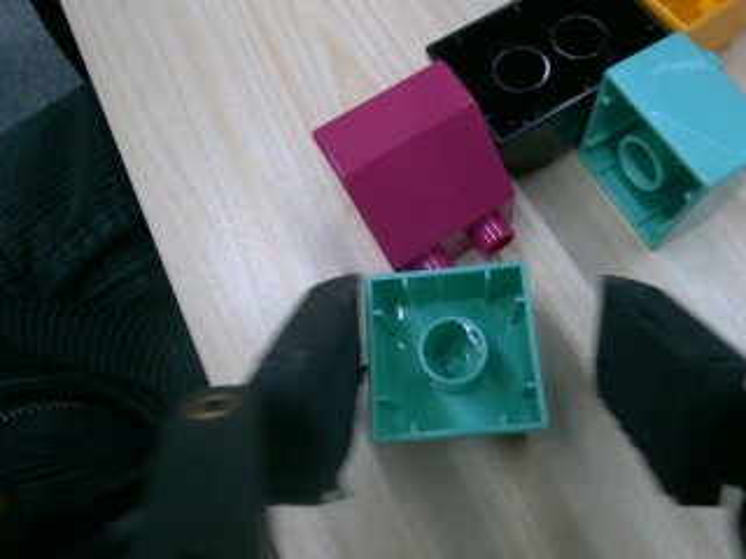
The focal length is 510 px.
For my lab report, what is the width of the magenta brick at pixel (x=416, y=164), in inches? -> 1.2
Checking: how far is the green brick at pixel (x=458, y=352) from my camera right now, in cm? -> 10.4
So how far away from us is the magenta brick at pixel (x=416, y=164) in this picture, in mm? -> 103
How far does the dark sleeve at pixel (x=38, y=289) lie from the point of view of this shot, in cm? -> 16.4
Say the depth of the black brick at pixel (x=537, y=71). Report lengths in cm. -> 11.6
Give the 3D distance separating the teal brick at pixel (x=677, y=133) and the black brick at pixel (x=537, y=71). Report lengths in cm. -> 3.6
